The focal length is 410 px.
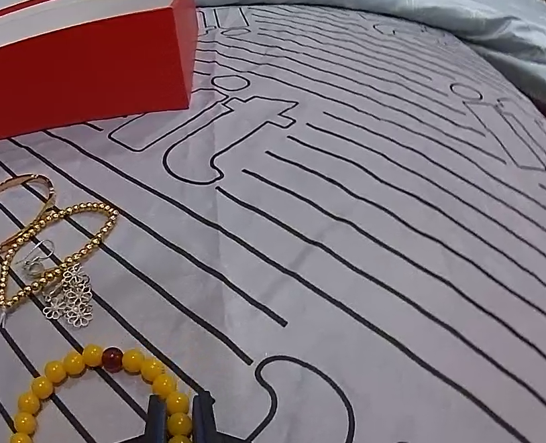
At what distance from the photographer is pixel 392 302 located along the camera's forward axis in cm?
14.9

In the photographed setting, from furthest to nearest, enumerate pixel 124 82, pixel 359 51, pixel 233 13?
1. pixel 233 13
2. pixel 359 51
3. pixel 124 82

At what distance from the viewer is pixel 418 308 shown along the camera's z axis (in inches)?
5.81

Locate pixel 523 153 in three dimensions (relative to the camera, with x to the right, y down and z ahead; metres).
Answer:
(0.163, -0.051, 0.232)

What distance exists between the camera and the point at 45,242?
0.167 metres

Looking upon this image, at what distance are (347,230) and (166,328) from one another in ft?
0.276

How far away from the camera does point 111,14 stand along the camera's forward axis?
1.140 ft

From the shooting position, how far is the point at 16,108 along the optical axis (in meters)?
0.221

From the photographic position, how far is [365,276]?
0.157 meters

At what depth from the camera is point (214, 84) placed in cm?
27.1

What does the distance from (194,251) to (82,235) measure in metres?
0.053

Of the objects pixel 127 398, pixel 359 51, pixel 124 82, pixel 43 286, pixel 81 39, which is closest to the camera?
pixel 127 398

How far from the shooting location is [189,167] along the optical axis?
203mm

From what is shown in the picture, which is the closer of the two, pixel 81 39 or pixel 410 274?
pixel 410 274

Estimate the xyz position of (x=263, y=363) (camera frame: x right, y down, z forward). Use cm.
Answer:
(-0.2, 4.6, 13.0)

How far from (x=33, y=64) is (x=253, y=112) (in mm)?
132

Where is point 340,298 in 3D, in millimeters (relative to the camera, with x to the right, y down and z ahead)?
(25, 27, 150)

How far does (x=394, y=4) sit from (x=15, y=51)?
398 millimetres

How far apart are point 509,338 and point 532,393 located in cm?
2.3

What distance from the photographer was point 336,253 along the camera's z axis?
16.5 centimetres

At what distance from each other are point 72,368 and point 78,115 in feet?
0.564

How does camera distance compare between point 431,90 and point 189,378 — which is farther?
point 431,90

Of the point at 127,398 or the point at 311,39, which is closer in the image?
the point at 127,398
